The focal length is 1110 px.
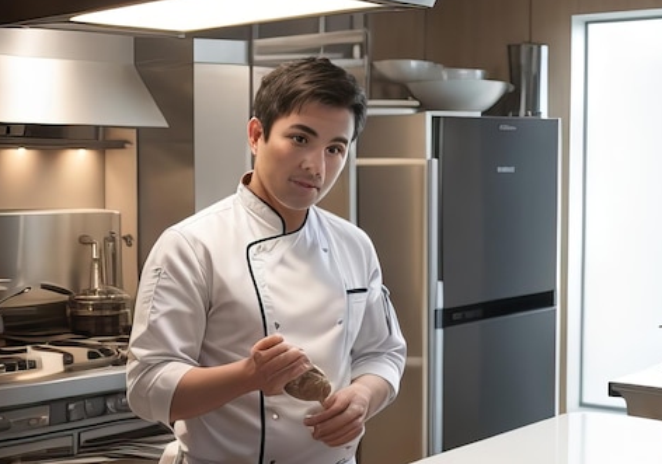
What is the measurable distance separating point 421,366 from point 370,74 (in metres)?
1.23

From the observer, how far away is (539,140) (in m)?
4.56

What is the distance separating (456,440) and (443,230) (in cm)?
83

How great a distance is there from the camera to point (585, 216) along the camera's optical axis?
497cm

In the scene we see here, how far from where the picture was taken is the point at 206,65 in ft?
12.2

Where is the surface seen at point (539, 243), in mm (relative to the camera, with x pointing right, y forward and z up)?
(865, 4625, -47)

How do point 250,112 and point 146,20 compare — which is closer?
point 146,20

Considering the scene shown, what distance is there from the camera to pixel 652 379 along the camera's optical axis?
6.84 feet

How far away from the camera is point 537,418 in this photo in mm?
4714

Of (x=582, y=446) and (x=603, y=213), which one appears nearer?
(x=582, y=446)

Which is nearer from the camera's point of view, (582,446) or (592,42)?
(582,446)

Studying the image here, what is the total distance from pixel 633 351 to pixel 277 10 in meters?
4.16

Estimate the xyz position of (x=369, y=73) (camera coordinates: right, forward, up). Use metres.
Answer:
(0.15, 4.31, 0.61)

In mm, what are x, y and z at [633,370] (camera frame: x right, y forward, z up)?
(1309, 4827, -601)

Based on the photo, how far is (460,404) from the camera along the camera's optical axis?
430 cm

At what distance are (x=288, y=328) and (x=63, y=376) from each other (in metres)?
1.68

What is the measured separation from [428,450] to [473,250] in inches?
30.8

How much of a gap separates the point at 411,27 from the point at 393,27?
93 millimetres

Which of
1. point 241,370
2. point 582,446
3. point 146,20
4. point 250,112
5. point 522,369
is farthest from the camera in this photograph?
point 522,369

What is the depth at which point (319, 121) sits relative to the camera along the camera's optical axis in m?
1.64

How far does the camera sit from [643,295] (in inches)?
189

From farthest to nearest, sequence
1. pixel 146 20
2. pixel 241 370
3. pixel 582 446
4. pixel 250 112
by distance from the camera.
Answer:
pixel 250 112, pixel 582 446, pixel 241 370, pixel 146 20

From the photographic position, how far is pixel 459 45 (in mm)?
5185
